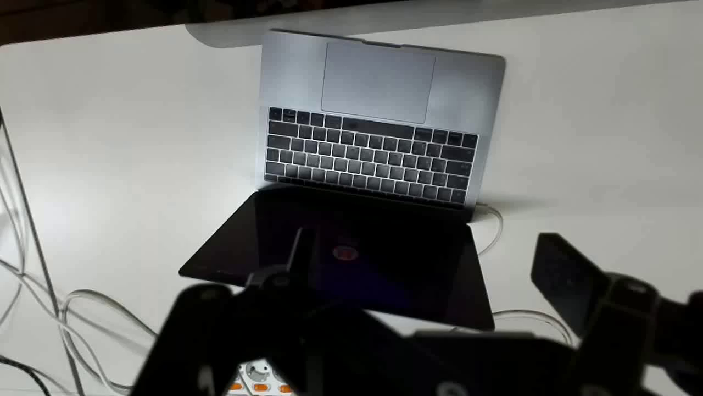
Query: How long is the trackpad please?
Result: About 133 millimeters
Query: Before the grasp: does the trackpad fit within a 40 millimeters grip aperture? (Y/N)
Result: N
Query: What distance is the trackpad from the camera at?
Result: About 507 millimeters
